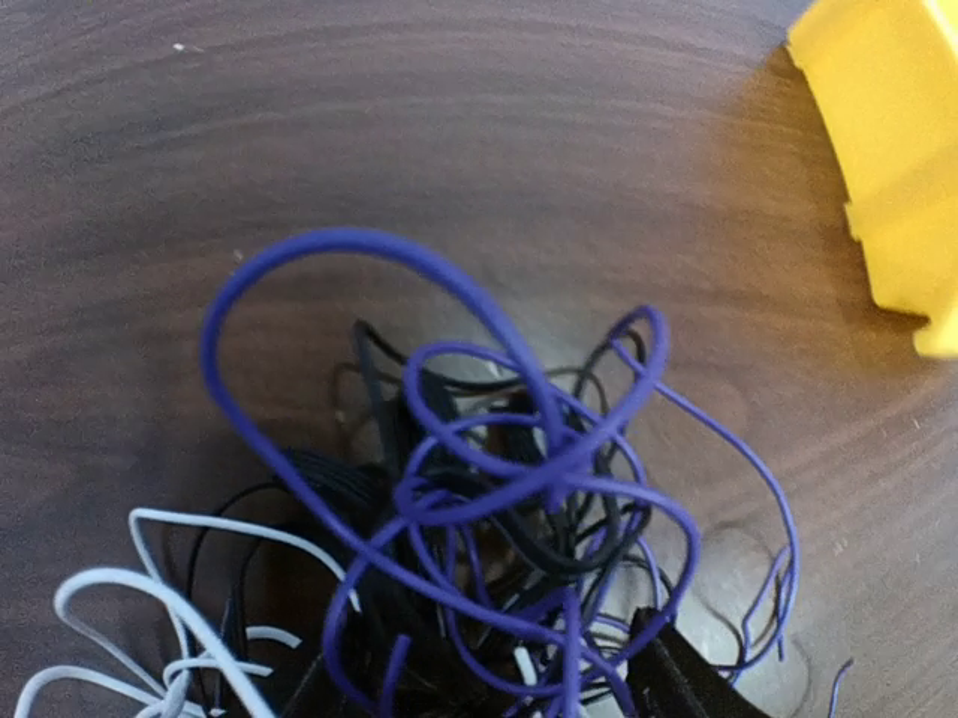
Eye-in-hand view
- Should you shift left or right to be lined up with the yellow bin at pixel (876, 60)?
- Right.
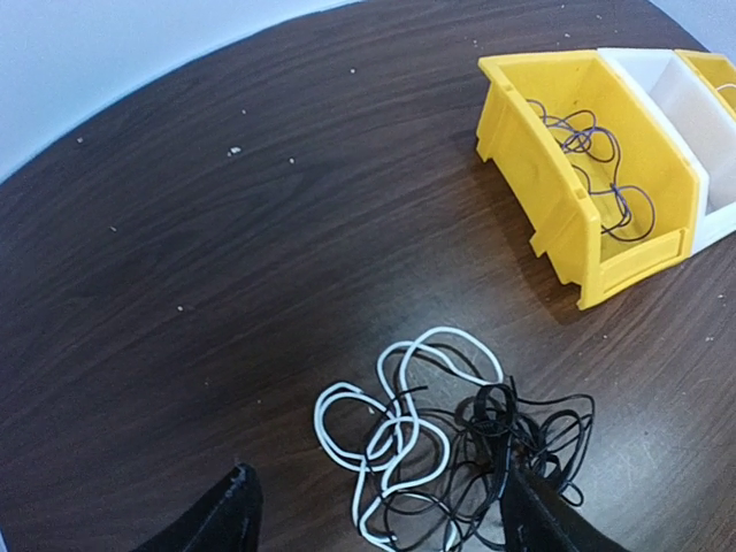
- Should you shift left or right to be lined up with the yellow bin at pixel (570, 81)?
- Right.
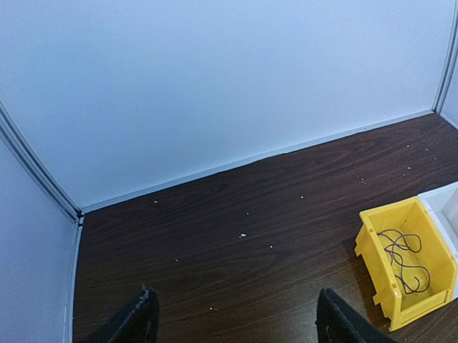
- Should you shift left or right to be lined up with the yellow bin at pixel (406, 216)?
- Right.
